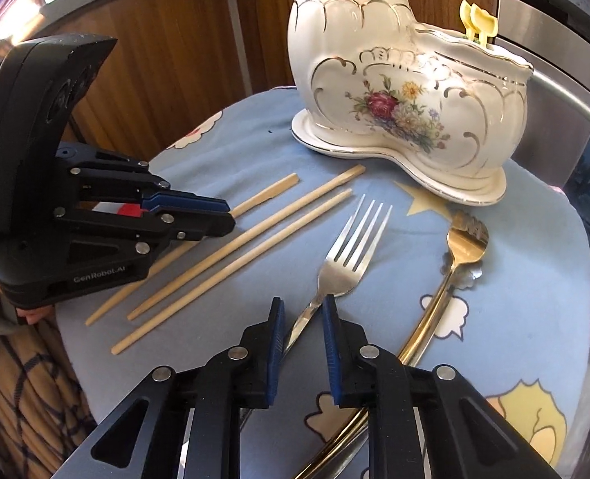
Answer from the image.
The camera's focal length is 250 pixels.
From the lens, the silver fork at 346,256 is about 14.4 cm away.
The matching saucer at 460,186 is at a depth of 13.6 cm.
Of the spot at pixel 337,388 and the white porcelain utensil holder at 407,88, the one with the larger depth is the white porcelain utensil holder at 407,88.
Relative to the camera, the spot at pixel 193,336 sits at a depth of 12.2 cm.
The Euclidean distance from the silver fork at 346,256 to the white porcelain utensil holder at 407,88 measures 10.6 cm.
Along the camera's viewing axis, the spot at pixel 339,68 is 12.2 cm out.
